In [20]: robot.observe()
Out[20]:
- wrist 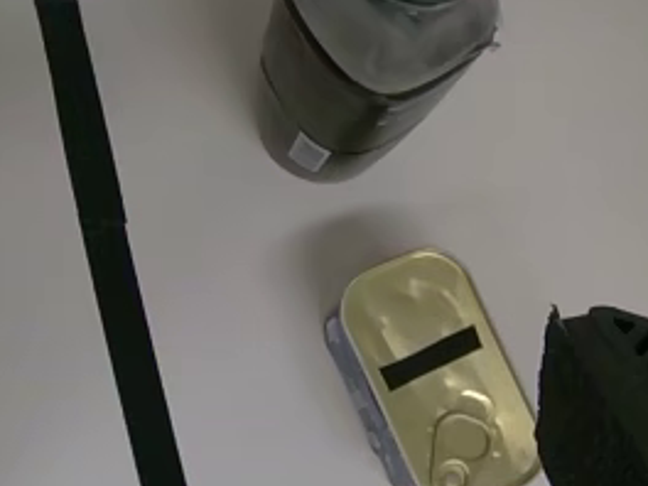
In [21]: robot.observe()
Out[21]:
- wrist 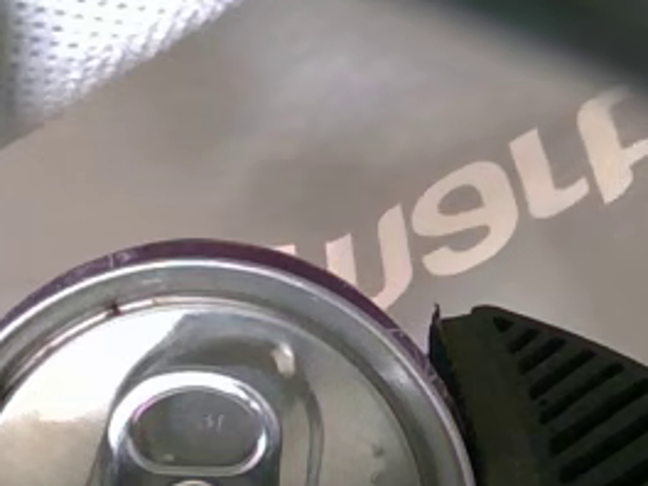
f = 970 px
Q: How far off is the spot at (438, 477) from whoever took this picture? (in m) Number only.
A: 0.093
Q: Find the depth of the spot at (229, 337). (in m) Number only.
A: 0.094
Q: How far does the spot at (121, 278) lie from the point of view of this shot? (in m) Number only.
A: 0.092
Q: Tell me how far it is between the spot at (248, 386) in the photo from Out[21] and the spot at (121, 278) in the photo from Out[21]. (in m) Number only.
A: 0.016
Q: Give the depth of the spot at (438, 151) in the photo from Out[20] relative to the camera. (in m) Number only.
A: 0.452
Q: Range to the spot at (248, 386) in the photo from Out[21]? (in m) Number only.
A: 0.092
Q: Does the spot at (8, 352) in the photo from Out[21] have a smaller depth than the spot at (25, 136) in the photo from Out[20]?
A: Yes.
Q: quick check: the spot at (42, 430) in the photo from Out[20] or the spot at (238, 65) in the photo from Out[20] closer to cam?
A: spot at (42, 430) in the photo from Out[20]
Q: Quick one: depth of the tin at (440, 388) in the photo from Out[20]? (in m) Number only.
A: 0.378
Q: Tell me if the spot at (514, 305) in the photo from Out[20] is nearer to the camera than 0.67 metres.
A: Yes.
